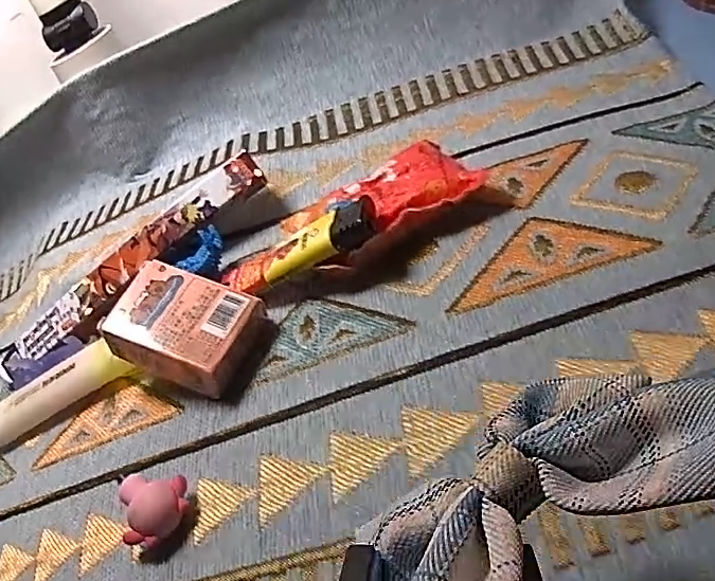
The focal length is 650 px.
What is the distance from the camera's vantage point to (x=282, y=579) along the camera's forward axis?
0.617ft

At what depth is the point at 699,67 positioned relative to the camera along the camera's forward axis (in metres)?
0.325

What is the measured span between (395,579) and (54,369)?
0.242 m

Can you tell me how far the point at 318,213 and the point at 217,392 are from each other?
0.300 ft

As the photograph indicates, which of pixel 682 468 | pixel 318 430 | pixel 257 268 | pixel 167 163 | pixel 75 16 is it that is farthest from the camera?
pixel 167 163

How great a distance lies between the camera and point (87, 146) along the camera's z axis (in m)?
0.392

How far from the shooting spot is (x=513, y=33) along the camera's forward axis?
0.378 metres

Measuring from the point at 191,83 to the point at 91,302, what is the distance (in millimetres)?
155

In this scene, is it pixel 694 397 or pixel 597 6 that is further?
pixel 597 6

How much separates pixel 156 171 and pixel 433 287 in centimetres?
23.0

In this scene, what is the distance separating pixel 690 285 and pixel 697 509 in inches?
3.55

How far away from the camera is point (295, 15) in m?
0.378

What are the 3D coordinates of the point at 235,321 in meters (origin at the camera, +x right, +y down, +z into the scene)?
(-0.049, 0.012, 0.258)

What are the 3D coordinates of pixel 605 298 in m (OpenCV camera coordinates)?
(0.089, 0.002, 0.224)

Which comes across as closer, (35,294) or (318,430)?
(318,430)

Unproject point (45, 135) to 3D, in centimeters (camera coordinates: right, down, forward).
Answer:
(-20.2, -10.5, 38.1)

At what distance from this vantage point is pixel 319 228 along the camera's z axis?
0.272 metres

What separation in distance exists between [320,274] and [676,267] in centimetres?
15.0

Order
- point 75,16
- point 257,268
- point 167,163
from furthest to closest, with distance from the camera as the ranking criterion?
1. point 167,163
2. point 75,16
3. point 257,268

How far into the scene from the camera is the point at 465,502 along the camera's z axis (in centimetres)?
10.6

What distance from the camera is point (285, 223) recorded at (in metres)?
0.304

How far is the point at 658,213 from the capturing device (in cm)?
24.8

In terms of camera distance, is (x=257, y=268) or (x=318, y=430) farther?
(x=257, y=268)
